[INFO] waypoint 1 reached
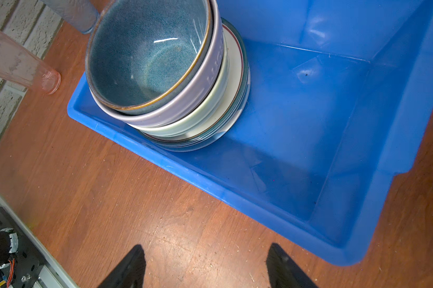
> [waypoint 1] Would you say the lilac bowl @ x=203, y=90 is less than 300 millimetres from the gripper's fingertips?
Yes.
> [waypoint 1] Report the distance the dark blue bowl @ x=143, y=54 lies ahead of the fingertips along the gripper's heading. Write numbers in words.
Two hundred one millimetres.
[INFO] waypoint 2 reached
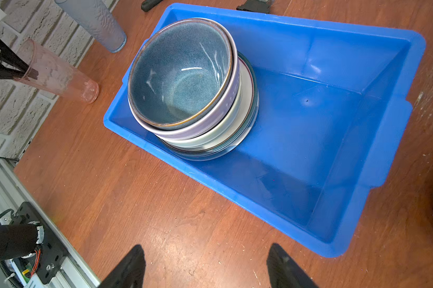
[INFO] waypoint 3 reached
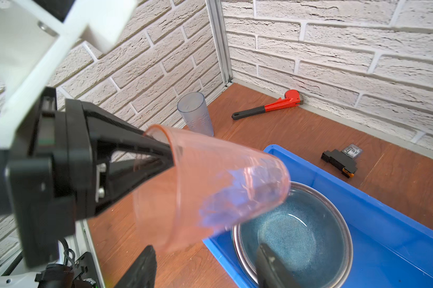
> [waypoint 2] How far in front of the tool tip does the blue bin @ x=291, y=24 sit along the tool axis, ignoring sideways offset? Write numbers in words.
Two hundred twenty-two millimetres.
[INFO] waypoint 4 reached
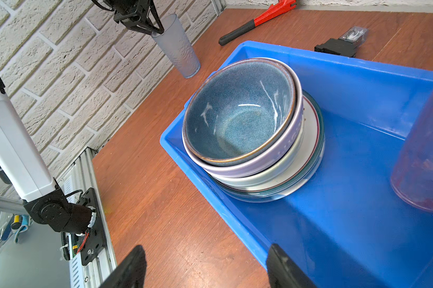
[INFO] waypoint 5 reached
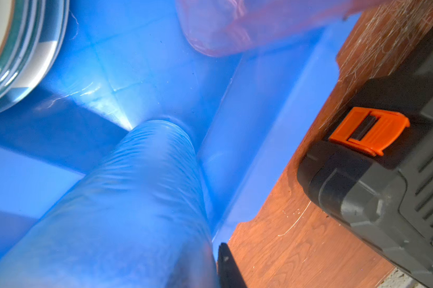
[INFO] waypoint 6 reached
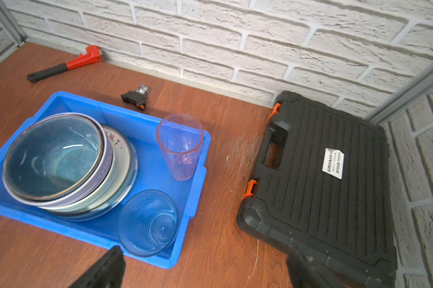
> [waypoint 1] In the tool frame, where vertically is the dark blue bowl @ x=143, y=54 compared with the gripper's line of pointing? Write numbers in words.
Up ninety-two millimetres.
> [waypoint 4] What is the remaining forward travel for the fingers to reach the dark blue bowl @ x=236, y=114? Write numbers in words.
Two hundred fifteen millimetres.
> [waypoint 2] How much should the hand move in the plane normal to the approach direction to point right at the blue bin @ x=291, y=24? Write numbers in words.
Right one hundred nineteen millimetres; up one hundred twenty-six millimetres.
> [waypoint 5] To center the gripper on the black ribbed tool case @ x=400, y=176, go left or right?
Right.
